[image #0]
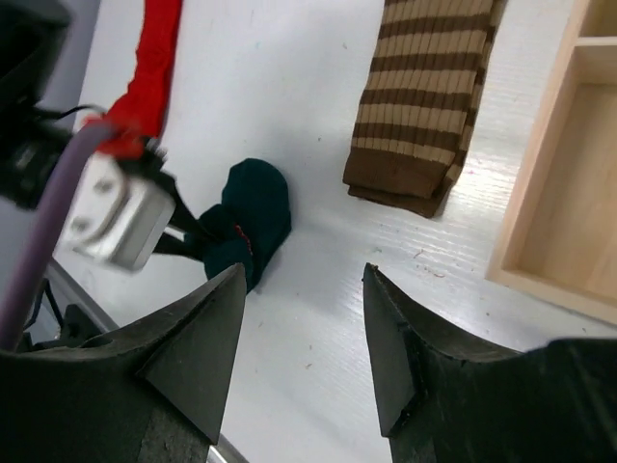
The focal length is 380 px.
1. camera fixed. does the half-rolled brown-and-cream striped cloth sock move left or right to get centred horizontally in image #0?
Left
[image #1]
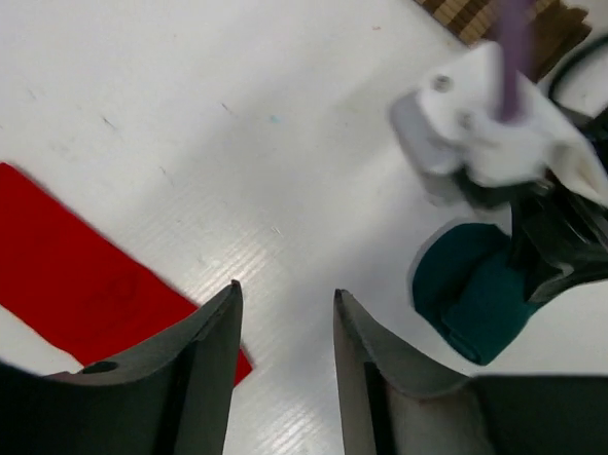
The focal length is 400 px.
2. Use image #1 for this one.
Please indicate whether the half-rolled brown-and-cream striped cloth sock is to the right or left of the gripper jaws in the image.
Right
